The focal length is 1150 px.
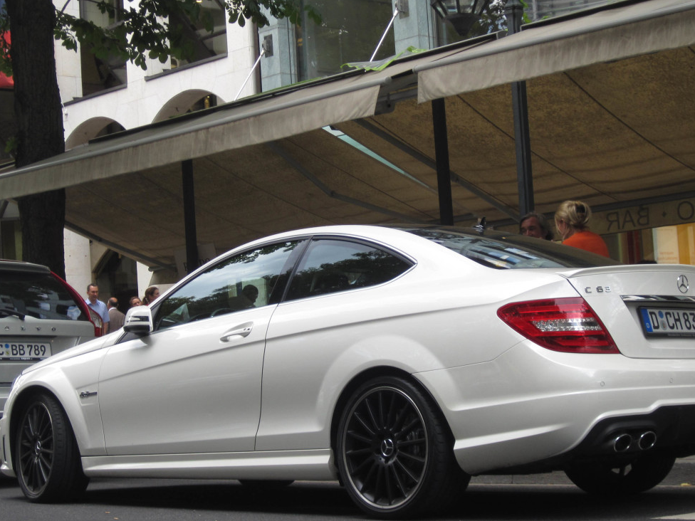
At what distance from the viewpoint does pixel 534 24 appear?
9.11 metres

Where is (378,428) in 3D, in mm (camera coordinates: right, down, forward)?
(145, 790, 5389)

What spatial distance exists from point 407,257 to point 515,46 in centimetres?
305

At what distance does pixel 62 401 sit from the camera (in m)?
7.12

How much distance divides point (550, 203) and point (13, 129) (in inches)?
923

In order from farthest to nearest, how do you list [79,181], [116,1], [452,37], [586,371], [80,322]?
[116,1] → [452,37] → [79,181] → [80,322] → [586,371]

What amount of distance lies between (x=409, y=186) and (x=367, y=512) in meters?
8.12

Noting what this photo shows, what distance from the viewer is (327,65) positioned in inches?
849

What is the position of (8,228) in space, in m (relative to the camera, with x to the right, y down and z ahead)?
(-10.24, -0.98, 34.68)

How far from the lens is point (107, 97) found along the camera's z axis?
2610cm

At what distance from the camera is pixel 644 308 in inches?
201

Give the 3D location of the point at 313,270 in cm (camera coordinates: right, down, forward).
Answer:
(-18, 5, 603)

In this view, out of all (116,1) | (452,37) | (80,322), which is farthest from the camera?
(116,1)

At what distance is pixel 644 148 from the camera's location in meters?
11.3

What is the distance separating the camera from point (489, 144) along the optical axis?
12067mm

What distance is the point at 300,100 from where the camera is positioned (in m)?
9.82

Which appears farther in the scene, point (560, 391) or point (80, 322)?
point (80, 322)

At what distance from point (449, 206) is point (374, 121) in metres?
1.97

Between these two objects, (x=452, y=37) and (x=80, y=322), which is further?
(x=452, y=37)

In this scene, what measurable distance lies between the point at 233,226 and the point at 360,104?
6.20 metres

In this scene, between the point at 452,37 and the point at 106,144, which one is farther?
the point at 452,37

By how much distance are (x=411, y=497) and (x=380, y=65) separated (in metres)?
5.78

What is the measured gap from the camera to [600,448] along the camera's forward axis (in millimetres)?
4805
